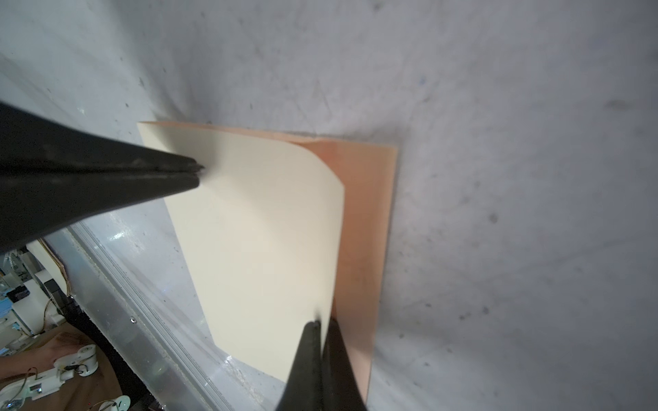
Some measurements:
| the paper at <259, 221> forward offset from the jaw tips along the gripper's axis (m) | 0.014 |
| the paper at <259, 221> left-right relation to gripper | left |
